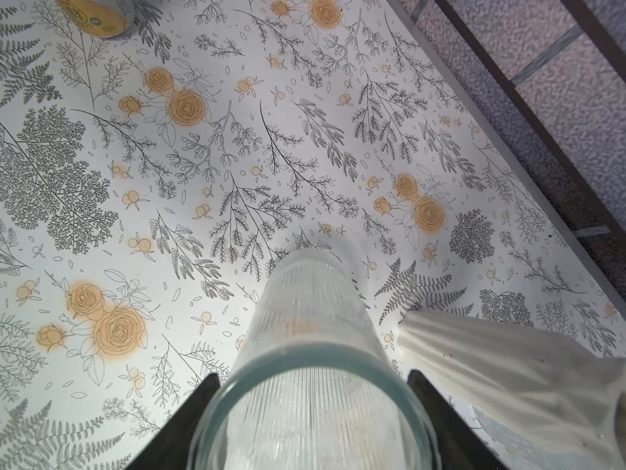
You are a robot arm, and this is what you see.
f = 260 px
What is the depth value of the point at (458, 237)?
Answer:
Estimated at 0.312 m.
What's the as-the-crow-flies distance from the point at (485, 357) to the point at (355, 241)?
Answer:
Looks like 0.153 m.
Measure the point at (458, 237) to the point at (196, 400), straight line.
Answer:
They're about 0.317 m apart.
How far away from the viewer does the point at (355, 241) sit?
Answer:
The point at (355, 241) sits about 0.292 m away.
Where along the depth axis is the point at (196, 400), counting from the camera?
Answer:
It's about 0.071 m away.
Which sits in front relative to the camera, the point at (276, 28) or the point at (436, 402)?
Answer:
The closer one is the point at (436, 402).
